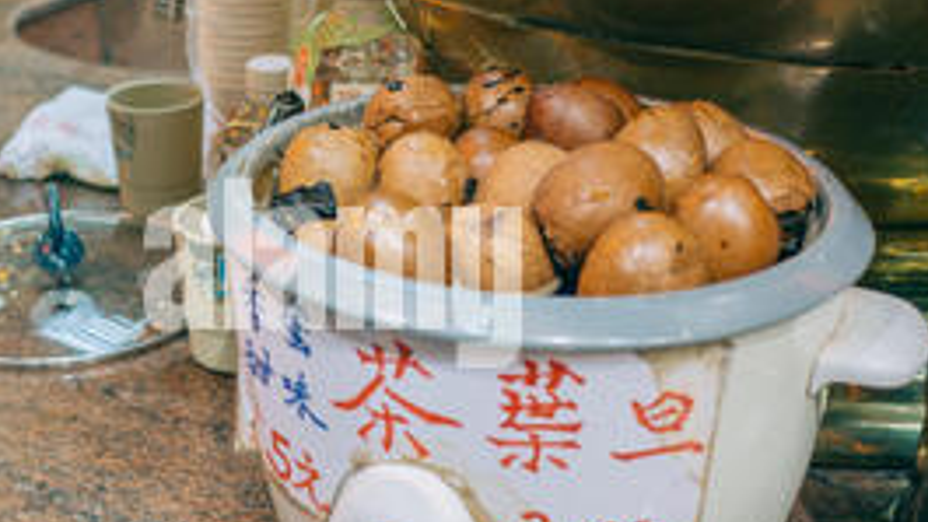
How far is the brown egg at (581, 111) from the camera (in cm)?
55.6
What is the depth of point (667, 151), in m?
0.524
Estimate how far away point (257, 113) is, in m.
0.823
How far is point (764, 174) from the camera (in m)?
0.503
